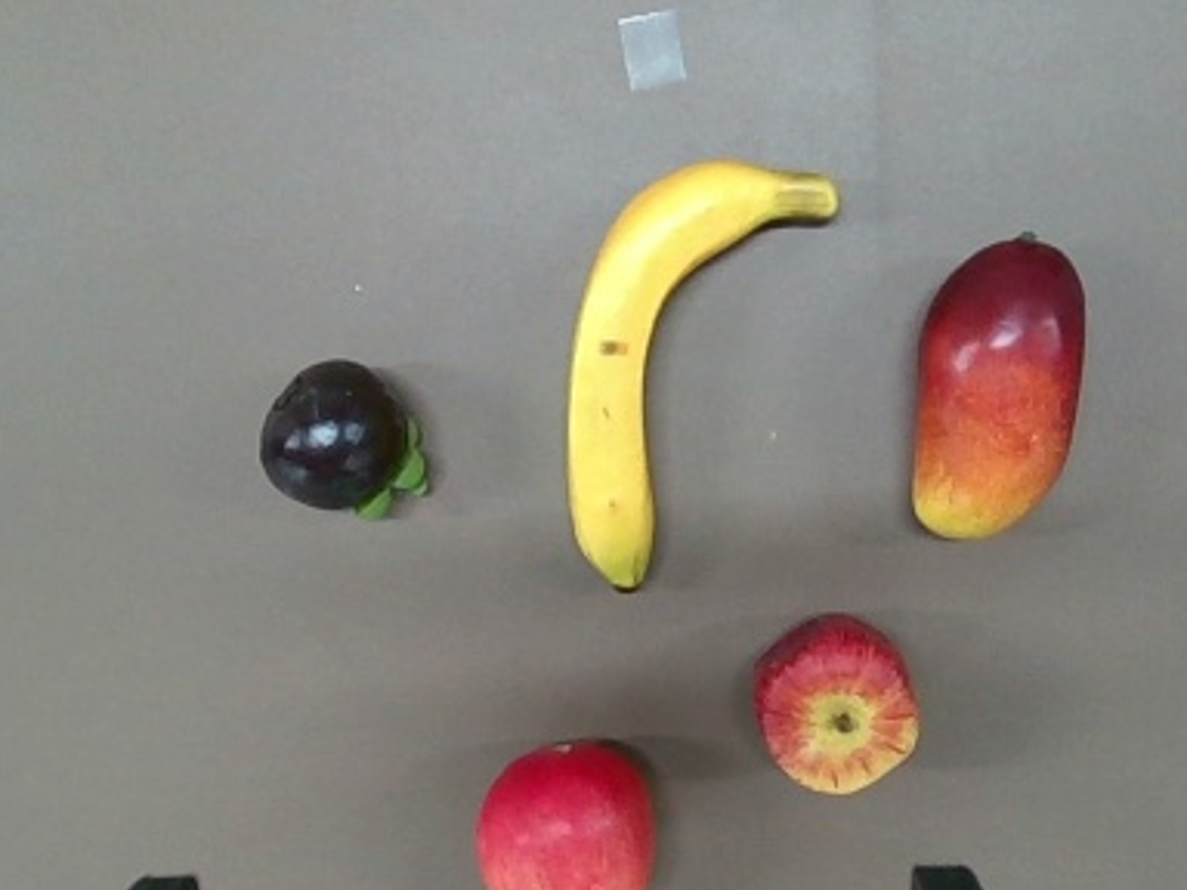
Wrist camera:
[request] Not the length, the width: how wide is the apple at (833, 687) (cm)? Answer in JSON.
[reply] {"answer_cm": 6.1}
